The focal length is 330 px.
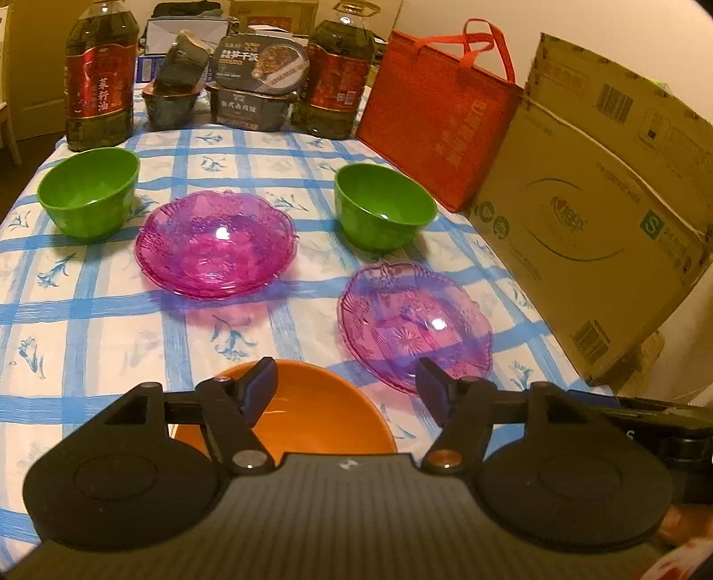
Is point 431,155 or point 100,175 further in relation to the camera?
point 431,155

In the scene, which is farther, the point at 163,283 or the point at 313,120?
the point at 313,120

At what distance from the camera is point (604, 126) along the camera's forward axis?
1.054ft

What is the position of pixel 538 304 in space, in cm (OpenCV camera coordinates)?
(31.3, 3.5, 48.3)

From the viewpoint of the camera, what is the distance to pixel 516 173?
501 mm

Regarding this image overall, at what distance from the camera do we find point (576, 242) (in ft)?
1.318

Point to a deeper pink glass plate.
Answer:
(216, 243)

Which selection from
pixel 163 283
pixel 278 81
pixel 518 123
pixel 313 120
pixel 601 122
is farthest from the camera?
pixel 313 120

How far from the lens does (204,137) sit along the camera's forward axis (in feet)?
1.909

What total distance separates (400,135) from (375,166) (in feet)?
0.753

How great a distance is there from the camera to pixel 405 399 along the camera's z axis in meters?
0.309

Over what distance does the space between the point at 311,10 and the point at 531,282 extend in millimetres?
1560

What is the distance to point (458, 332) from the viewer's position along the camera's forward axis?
39.5cm

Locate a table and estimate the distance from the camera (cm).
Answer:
[103, 308], 28.4 cm

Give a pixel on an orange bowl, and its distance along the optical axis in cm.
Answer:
(308, 411), 25.0 cm

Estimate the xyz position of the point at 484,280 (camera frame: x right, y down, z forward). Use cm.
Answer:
(21.2, -0.3, 48.6)

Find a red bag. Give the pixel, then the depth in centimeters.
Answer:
(435, 121), 57.9 centimeters

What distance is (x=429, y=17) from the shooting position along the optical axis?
131.3 cm

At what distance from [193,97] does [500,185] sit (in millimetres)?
631

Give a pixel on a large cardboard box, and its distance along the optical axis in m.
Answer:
[593, 210], 0.367 m

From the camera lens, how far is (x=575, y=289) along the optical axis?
41.1 cm

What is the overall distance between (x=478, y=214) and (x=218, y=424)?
626 mm
